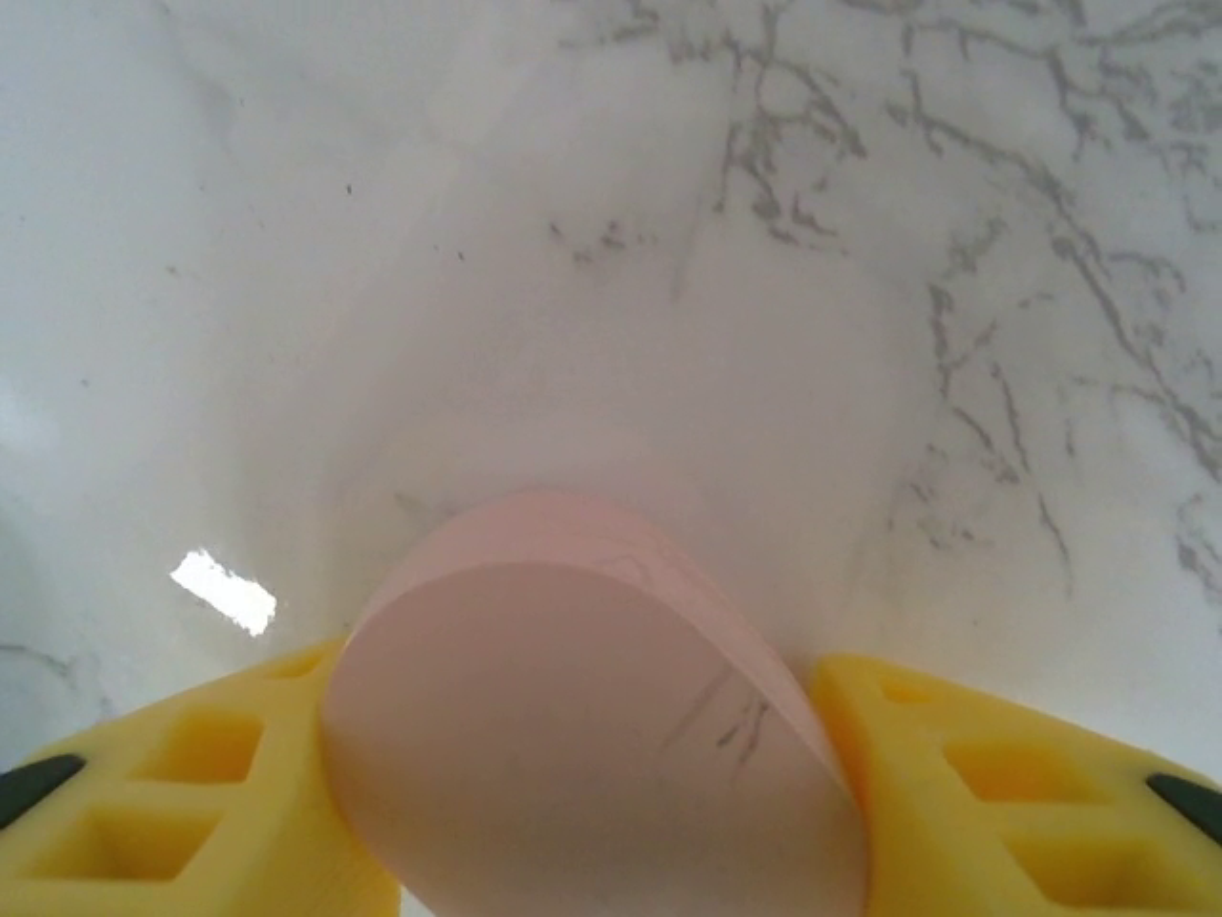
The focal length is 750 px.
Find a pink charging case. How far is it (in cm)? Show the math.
Position in the image: (575, 726)
Opposite edges: (325, 703), (808, 703)
Apparent size = 808 - 325 = 483 px
True size ≈ 4.6 cm
Distance from the camera = focal length × true size / apparent size = 750 × 4.6 / 483 = 7.1 cm
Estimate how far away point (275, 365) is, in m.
0.082
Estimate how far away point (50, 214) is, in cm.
7.7
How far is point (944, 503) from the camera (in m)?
0.085
